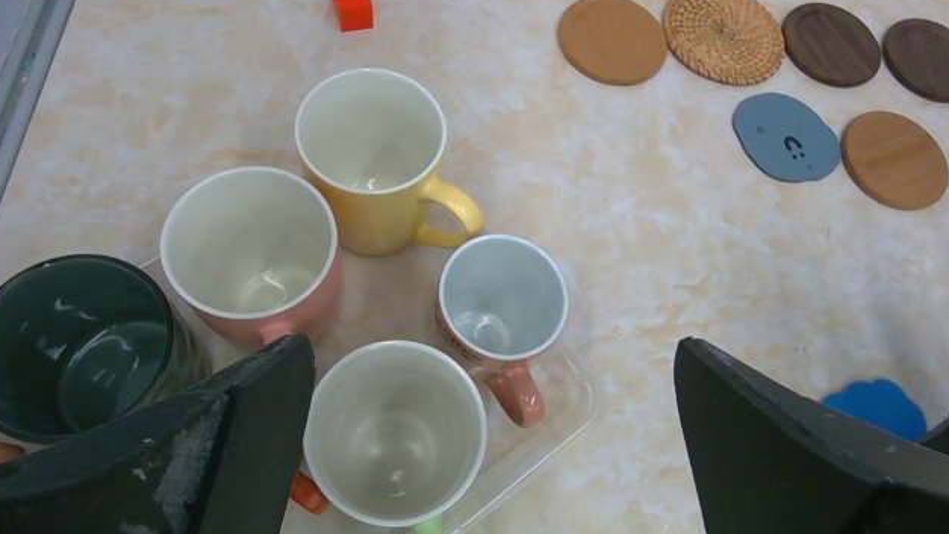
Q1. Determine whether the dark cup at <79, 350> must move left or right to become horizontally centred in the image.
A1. right

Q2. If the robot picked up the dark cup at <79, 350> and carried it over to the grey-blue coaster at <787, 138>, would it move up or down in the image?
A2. up

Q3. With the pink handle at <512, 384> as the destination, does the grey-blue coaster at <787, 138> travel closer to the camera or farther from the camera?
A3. closer

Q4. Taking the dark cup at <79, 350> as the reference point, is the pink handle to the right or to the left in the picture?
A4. right

